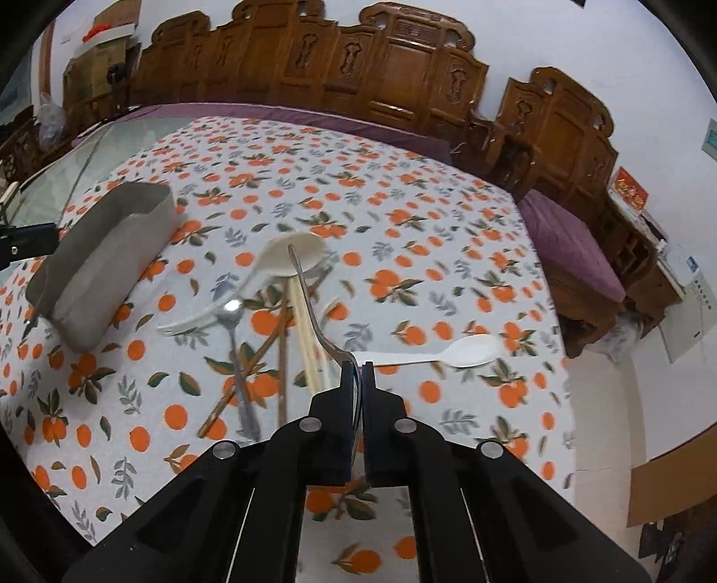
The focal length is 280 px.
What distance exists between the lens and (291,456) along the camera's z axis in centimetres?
6.3

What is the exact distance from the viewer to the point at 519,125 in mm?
898

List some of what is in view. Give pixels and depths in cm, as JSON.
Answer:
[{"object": "metal fork", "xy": [315, 324], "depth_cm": 24.1}]

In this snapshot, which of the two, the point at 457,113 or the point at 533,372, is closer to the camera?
the point at 533,372

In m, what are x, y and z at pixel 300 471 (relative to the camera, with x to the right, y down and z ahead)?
(-0.015, 0.044, 0.061)

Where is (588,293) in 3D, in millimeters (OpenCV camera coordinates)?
(812, -32, 715)

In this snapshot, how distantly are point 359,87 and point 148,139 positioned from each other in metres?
0.913

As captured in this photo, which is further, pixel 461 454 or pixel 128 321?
pixel 128 321

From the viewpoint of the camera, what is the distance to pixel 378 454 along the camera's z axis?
0.232 ft

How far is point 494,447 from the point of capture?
0.065 m

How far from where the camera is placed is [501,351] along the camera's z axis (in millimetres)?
272

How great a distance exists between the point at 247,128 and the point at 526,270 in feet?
2.153

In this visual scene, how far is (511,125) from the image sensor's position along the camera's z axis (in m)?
0.911

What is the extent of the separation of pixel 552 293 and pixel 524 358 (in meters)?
0.694

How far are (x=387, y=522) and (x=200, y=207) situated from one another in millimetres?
409

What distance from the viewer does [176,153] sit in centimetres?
41.0

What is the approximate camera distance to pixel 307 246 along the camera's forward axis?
266 mm

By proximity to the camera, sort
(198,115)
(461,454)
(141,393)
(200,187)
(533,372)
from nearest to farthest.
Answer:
1. (461,454)
2. (141,393)
3. (533,372)
4. (200,187)
5. (198,115)
